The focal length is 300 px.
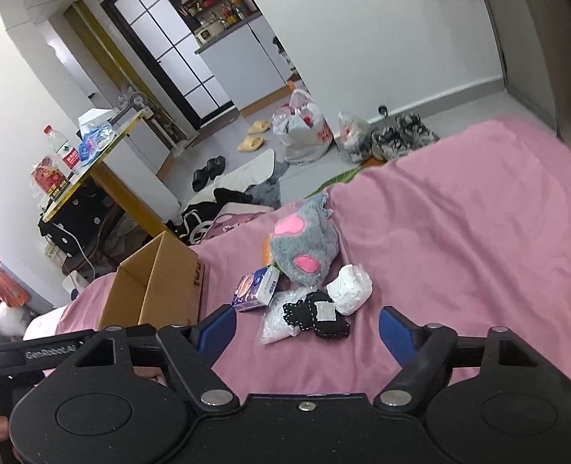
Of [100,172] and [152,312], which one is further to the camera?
[100,172]

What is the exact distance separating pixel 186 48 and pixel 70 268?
2.292 metres

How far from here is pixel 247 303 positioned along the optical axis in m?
0.365

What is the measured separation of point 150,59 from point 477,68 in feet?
9.419

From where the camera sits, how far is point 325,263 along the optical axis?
32.4 centimetres

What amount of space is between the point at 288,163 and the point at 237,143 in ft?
2.610

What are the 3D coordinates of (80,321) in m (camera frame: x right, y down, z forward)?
(-0.575, 0.243, 0.677)

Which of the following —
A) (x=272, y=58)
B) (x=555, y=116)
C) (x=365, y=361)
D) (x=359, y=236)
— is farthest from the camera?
(x=272, y=58)

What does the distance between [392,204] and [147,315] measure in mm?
338

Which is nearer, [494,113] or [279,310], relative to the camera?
[279,310]

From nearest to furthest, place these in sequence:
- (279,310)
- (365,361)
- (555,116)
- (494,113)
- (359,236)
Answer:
(365,361) < (279,310) < (359,236) < (555,116) < (494,113)

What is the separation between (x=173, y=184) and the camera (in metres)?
2.371

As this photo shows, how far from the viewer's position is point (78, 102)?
132.4cm

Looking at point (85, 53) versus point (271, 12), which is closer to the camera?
point (271, 12)

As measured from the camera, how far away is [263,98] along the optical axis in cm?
237.6

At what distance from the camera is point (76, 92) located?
131.7 cm

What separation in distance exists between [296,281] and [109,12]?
3389mm

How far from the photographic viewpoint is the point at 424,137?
39.79 inches

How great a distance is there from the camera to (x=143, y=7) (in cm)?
211.0

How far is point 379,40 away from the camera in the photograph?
3.377ft

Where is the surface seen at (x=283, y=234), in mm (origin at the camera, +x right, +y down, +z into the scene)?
(-2, 3, 343)

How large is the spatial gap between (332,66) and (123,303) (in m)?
1.172

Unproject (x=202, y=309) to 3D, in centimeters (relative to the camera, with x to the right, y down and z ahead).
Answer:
(-12.9, 11.8, 44.7)
